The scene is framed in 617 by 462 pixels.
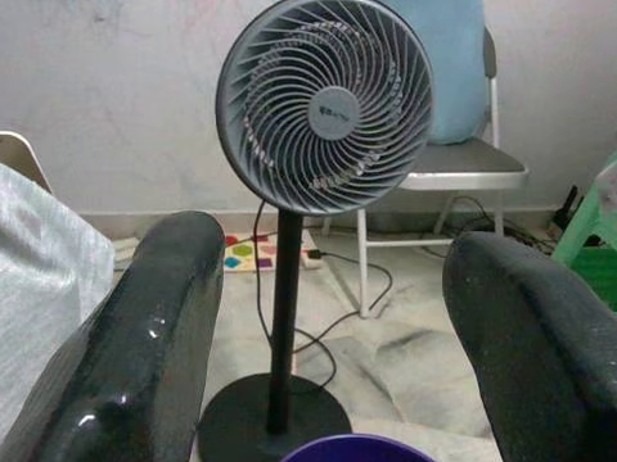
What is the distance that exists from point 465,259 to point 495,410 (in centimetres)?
2.8

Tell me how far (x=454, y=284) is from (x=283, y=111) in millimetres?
527

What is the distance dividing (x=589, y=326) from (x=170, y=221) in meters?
0.068

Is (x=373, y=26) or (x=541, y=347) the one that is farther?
(x=373, y=26)

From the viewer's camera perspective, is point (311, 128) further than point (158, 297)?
Yes

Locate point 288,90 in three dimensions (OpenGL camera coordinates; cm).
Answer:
(-2.3, 16.3, -59.6)

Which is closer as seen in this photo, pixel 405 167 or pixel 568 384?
pixel 568 384

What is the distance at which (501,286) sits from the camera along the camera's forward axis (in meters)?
0.081

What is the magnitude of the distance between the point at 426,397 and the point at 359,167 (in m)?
0.700

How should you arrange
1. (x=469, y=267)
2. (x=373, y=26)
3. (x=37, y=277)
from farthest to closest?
1. (x=373, y=26)
2. (x=37, y=277)
3. (x=469, y=267)

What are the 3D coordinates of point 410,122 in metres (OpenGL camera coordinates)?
(0.128, 0.136, -0.647)

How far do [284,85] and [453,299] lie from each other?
0.525 m

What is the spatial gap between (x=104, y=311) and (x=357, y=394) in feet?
3.721

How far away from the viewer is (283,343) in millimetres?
895

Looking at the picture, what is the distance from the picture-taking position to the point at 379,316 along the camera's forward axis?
1.367 metres

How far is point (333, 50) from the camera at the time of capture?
0.594 m

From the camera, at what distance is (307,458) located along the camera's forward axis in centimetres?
66.5

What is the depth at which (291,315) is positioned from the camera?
34.32 inches

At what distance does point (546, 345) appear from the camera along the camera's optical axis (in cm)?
6.6

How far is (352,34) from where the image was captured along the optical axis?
0.595 m

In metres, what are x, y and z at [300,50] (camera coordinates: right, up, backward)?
(-0.010, 0.206, -0.584)

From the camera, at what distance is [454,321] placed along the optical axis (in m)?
0.104

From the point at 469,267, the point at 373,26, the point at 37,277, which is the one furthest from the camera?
the point at 373,26
